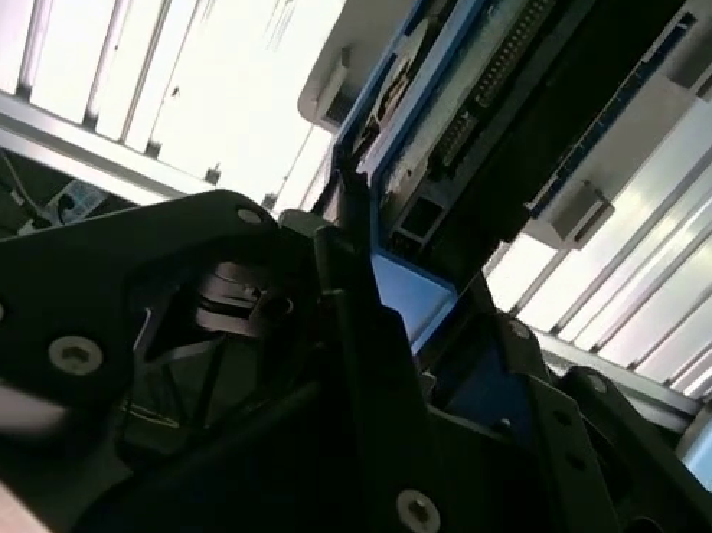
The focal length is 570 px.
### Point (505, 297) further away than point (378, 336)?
yes

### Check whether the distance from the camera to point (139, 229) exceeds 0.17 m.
no

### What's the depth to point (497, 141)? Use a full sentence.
As far as I can tell, point (497, 141) is 0.106 m from the camera.

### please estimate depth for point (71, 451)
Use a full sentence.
Relative to the camera, point (71, 451) sits at a depth of 0.063 m.

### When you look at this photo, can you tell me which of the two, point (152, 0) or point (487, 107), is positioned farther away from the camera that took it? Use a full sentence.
Depth comparison of point (152, 0) and point (487, 107): the farther is point (152, 0).

